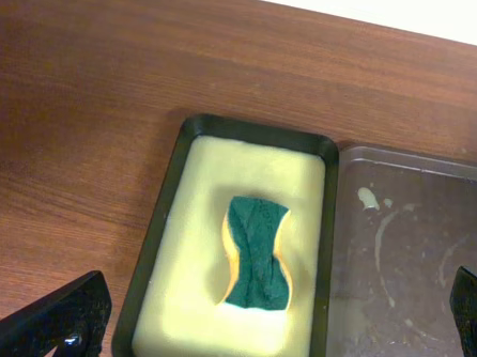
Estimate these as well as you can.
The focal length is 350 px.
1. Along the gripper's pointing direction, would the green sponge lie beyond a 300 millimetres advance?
nope
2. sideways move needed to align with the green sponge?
From here, 28 millimetres to the left.
